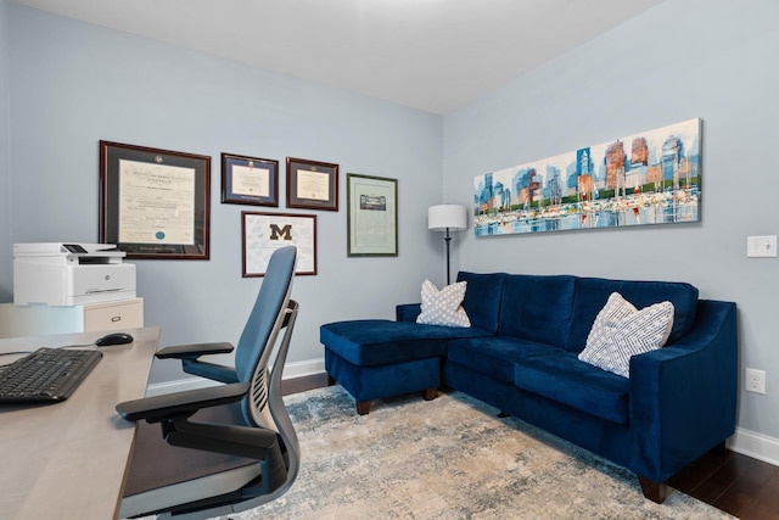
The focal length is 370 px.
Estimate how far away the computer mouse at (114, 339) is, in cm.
132.5
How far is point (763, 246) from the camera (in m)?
1.955
